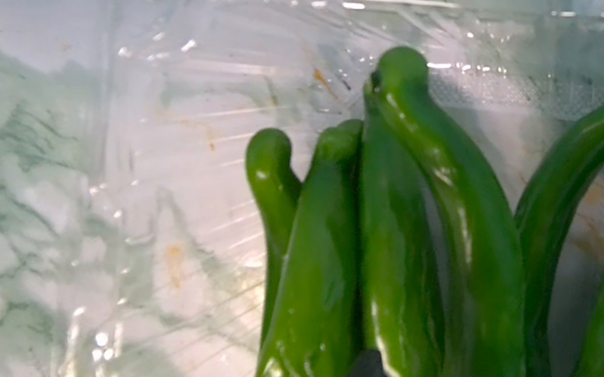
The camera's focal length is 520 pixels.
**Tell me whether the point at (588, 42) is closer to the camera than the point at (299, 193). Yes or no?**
Yes.

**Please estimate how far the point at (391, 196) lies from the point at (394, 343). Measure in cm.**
Close to 3.1cm.

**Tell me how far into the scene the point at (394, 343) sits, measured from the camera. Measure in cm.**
Looks like 12.7cm.

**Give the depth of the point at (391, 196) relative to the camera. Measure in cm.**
13.0cm, roughly.

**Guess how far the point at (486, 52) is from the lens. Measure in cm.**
Estimated at 13.7cm.

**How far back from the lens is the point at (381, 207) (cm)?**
Roughly 13.0cm.

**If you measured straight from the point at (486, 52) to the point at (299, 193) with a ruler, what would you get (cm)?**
6.2cm or so.

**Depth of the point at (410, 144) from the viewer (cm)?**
Roughly 12.2cm from the viewpoint.

